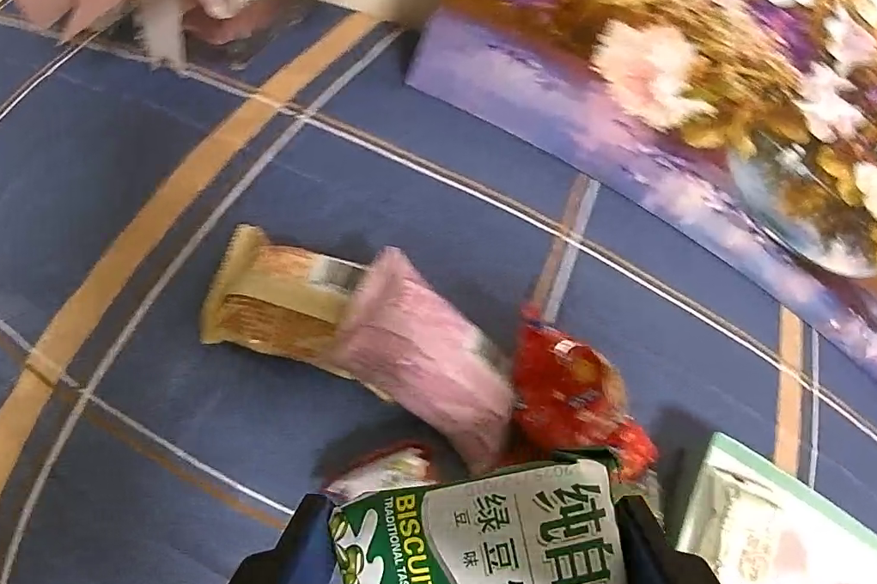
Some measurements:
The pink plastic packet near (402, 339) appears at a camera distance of 20.2 cm.
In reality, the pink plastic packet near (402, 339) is 4.5 cm wide.
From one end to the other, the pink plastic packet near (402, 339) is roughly 8.5 cm.
